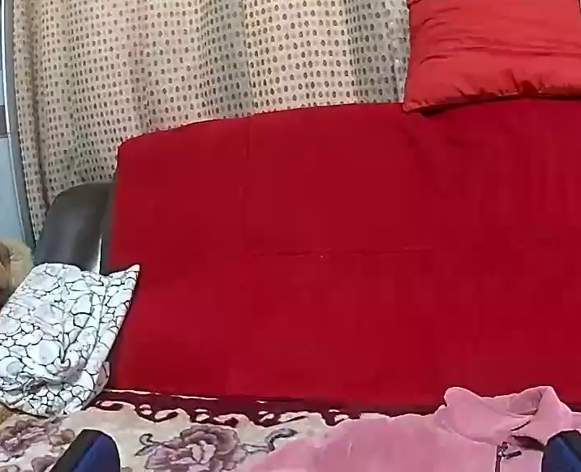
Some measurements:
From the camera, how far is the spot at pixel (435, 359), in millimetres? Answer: 708 millimetres.
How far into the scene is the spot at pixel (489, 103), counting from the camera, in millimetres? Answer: 826 millimetres.
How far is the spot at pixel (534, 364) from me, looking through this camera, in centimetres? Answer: 65.0 centimetres.
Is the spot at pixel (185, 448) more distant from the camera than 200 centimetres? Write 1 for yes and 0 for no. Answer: 0
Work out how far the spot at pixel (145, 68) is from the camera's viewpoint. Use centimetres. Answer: 118.9 centimetres.
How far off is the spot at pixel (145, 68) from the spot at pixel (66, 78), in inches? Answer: 10.3 inches.
